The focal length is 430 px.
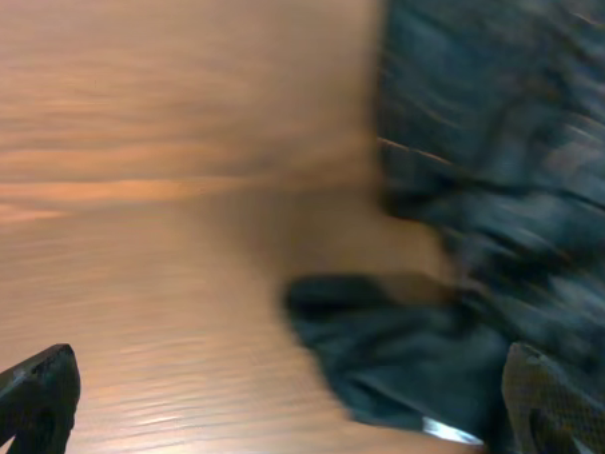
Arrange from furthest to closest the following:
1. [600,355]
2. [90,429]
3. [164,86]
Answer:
[164,86]
[600,355]
[90,429]

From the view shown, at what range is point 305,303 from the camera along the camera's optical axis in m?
0.270

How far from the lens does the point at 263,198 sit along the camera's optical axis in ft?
0.944

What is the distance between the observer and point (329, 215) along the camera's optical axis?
0.945 feet

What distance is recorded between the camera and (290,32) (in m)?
0.326

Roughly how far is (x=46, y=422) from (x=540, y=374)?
9.7 centimetres

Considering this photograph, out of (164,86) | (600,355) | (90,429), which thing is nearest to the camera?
(90,429)

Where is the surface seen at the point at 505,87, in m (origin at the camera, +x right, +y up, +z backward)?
(0.147, 0.102, -0.317)

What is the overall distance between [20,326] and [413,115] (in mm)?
291

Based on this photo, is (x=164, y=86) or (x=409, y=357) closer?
(x=409, y=357)

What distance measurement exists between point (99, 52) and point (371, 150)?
0.693 feet

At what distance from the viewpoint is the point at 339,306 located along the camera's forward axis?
0.271 meters

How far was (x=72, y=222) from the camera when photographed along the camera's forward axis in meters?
0.274

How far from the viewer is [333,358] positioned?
0.262 meters

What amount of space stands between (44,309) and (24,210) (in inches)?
2.65

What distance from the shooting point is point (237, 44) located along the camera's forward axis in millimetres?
320

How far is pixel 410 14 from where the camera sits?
336 mm

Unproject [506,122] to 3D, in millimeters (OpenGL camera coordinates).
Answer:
(145, 75, -310)

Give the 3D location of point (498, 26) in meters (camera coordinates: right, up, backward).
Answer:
(0.148, 0.152, -0.327)

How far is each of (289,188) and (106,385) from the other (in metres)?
0.163

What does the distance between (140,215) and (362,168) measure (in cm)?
15.1

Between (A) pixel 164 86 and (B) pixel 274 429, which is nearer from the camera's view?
(B) pixel 274 429

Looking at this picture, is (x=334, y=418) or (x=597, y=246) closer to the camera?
(x=334, y=418)
